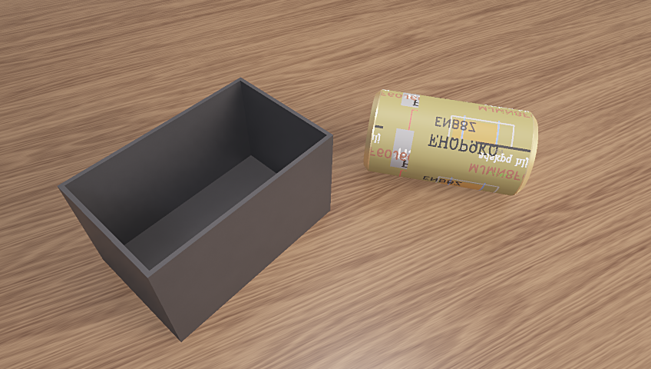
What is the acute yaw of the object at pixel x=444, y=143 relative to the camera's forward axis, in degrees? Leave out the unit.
79

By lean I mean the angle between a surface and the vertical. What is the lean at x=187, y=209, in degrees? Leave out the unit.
90

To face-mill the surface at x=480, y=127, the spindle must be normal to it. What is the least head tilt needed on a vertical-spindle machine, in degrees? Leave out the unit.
22

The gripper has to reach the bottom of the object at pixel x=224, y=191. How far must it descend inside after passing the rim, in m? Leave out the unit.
0.078

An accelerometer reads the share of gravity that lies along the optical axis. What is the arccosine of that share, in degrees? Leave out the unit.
41

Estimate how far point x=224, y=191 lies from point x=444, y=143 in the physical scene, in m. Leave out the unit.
0.174

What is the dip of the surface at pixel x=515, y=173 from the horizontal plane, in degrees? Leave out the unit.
73

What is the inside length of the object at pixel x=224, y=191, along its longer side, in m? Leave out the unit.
0.138

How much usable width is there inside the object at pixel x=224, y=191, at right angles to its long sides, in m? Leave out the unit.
0.085

